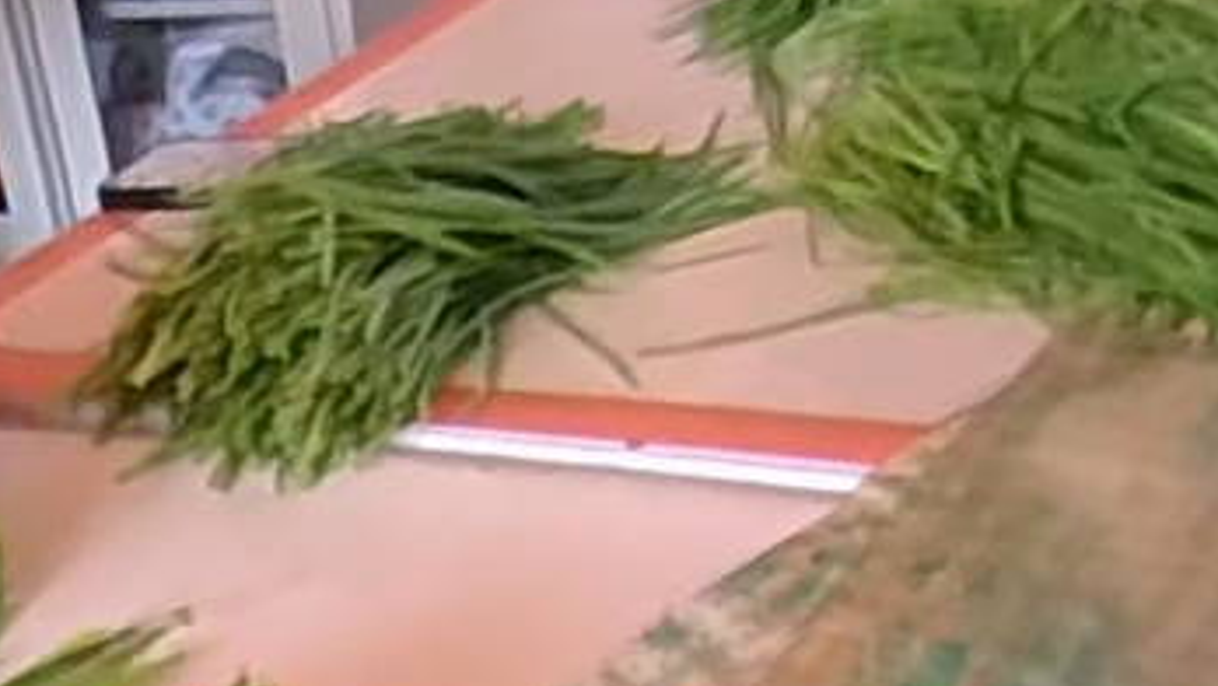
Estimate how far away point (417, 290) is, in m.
0.92
